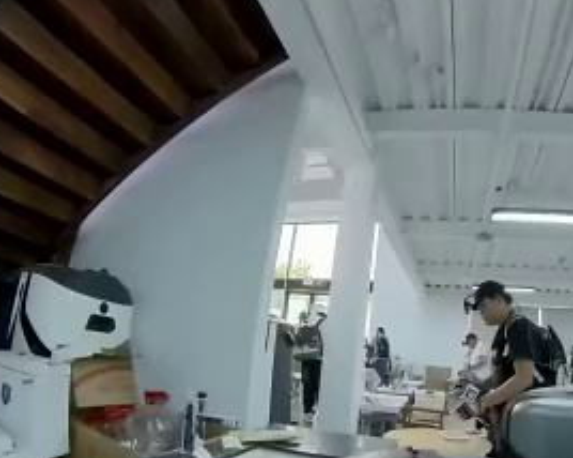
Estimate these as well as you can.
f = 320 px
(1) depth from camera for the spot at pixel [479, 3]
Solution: ~140 cm.
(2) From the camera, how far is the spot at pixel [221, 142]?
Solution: ~216 cm.
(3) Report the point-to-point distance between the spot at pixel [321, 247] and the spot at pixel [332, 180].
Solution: ~112 cm.
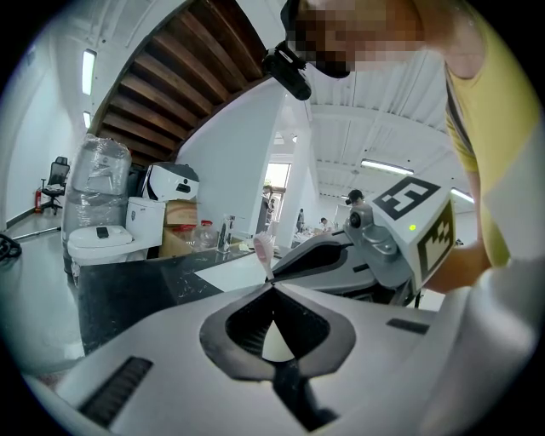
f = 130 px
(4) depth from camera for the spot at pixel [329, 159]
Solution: ~324 cm.
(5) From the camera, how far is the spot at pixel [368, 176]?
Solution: ~298 cm.
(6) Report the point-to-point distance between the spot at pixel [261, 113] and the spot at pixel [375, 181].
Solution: ~374 cm.
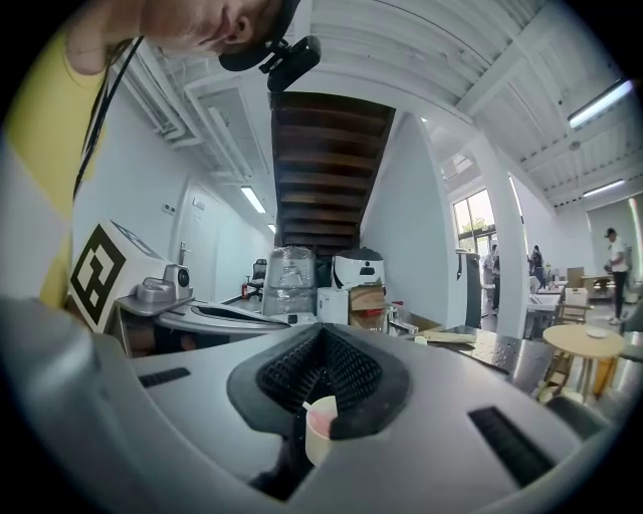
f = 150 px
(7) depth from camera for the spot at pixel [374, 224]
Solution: ~215 cm.
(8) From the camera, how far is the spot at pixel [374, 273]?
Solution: ~155 cm.
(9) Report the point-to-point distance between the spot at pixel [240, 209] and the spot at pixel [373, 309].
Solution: ~374 cm.
